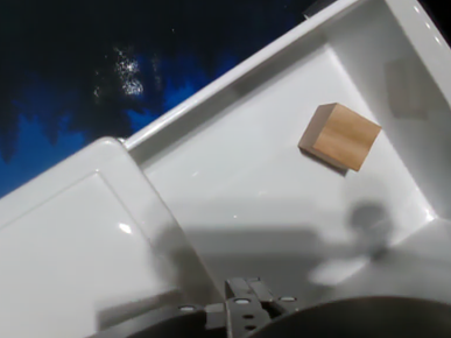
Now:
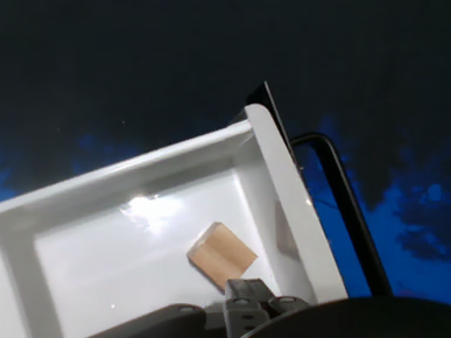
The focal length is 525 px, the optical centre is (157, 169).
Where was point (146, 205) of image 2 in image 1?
[243, 108]
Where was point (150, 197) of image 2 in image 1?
[245, 98]
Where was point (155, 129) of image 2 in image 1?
[208, 30]
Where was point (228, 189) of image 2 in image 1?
[326, 67]
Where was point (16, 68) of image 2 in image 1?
[45, 1]
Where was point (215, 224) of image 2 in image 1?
[326, 107]
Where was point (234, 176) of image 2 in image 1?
[329, 51]
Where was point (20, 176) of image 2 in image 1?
[82, 115]
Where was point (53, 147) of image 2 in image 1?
[107, 76]
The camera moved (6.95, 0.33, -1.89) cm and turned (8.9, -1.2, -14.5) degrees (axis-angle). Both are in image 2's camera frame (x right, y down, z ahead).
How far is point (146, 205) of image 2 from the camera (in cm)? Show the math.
In image 1: (243, 108)
Lens distortion: small
With the camera's turn undone = (243, 108) rotated by (-8.9, 1.2, 14.5) degrees = (256, 214)
Shift in x = 256 − 146 = 110 px
Pixels from centre = 256 − 157 = 99 px
Depth = (focal length × move right − pixels from centre × move ahead) ÷ shift = (525 × 6.95 − 99 × (-1.89)) ÷ 110 = (3648.75 − (-187.11)) ÷ 110 = 3835.86 ÷ 110 = 34.9 cm
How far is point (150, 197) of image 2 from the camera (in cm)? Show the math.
In image 1: (245, 98)
Lens distortion: small
With the camera's turn undone = (245, 98) rotated by (-8.9, 1.2, 14.5) degrees = (260, 205)
Shift in x = 260 − 150 = 110 px
Pixels from centre = 260 − 157 = 103 px
Depth = (focal length × move right − pixels from centre × move ahead) ÷ shift = (525 × 6.95 − 103 × (-1.89)) ÷ 110 = (3648.75 − (-194.67)) ÷ 110 = 3843.42 ÷ 110 = 34.9 cm
